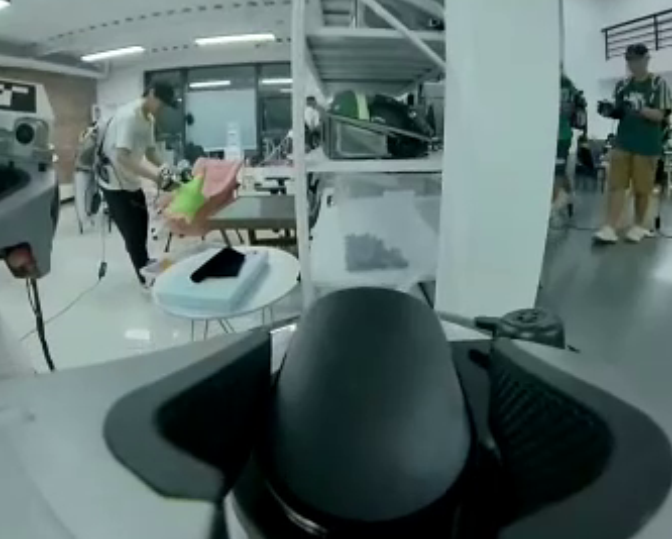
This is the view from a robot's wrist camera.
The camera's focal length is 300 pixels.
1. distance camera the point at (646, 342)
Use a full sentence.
From where the picture was taken, the point at (646, 342) is about 113.0 centimeters away.
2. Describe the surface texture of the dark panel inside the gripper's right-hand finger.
It has a ridged, mesh-like texture.
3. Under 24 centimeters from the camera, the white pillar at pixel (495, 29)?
nope
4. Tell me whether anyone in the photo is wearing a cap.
Yes, someone is.
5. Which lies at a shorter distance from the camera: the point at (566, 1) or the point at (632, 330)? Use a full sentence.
Of the point at (566, 1) and the point at (632, 330), the one in front from the camera's view is the point at (632, 330).
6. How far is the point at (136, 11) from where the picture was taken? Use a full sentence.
The range from the camera to the point at (136, 11) is 306.5 centimeters.
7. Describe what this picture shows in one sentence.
A wide-angle view from a robot or gripper shows a bright indoor workspace with a person handling pink and green cloth by a table, a metal shelf, a white column and other people standing on the right.
